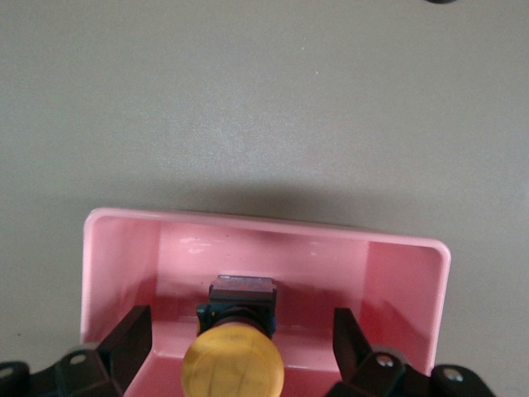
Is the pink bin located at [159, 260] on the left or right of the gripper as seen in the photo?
left

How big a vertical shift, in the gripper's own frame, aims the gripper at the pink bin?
up 20 mm

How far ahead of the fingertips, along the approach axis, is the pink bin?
around 32 mm

